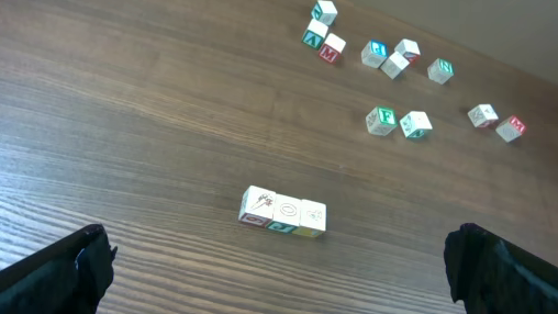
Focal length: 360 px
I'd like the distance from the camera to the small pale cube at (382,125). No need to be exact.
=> About 0.50 m
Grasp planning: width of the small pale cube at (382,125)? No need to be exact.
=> About 0.04 m
